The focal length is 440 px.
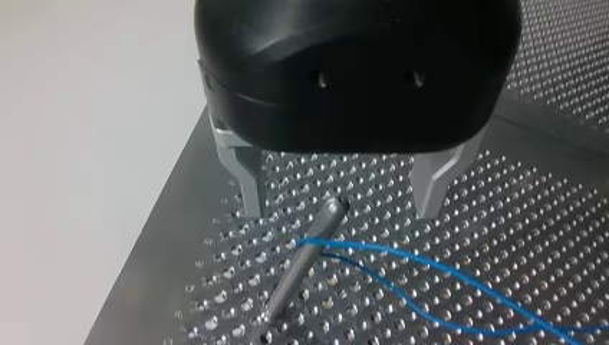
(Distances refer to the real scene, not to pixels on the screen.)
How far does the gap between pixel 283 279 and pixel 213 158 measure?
15.8 cm

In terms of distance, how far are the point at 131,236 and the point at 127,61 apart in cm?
19.5

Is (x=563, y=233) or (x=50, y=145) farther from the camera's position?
(x=563, y=233)

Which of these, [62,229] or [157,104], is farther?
[157,104]

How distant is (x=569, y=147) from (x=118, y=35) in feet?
1.76

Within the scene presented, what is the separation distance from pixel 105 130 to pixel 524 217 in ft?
1.35

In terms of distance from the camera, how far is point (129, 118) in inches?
15.33

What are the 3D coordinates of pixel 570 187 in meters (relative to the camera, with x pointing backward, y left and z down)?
(-0.501, -0.299, 0.002)

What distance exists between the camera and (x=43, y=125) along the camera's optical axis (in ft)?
1.19

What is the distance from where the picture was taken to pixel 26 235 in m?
0.31

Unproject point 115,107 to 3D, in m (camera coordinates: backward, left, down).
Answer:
(-0.392, 0.173, -0.071)

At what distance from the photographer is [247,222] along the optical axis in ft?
1.19

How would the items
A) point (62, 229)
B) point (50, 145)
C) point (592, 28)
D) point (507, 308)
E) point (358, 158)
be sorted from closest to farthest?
point (62, 229), point (50, 145), point (507, 308), point (358, 158), point (592, 28)

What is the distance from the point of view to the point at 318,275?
0.35m

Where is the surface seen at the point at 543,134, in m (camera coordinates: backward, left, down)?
(-0.544, -0.291, -0.064)

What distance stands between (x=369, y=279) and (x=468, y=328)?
0.09m

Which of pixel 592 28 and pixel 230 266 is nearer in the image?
pixel 230 266

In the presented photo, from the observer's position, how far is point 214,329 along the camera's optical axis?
0.31 meters

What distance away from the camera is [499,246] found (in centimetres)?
42.1

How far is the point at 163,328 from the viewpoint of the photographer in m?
0.30

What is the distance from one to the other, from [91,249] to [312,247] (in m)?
0.18

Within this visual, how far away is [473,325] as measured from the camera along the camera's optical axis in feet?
1.20

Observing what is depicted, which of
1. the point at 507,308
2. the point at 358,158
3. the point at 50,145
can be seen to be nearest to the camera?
the point at 50,145
